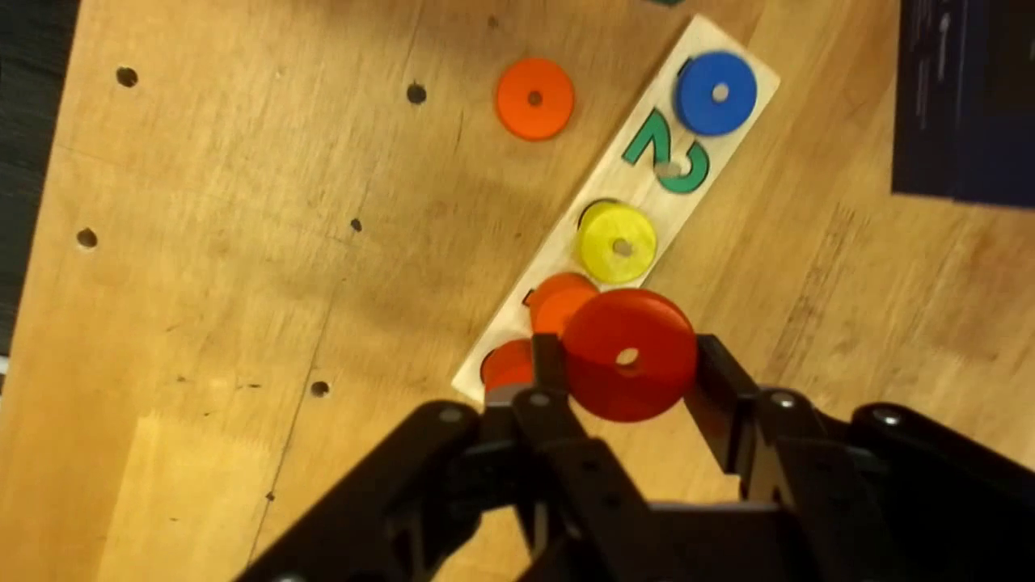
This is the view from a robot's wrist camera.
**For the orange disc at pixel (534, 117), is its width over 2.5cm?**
yes

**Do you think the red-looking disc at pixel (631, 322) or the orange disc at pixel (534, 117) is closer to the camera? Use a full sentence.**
Of the red-looking disc at pixel (631, 322) and the orange disc at pixel (534, 117), the shallower in depth is the red-looking disc.

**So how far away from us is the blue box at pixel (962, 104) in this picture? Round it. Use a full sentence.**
The range from the camera to the blue box at pixel (962, 104) is 26cm.

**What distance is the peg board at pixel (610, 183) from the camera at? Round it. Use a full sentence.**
From the lens, the peg board at pixel (610, 183) is about 29cm away.

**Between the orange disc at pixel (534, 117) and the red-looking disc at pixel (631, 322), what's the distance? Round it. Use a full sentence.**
The orange disc at pixel (534, 117) and the red-looking disc at pixel (631, 322) are 16cm apart.

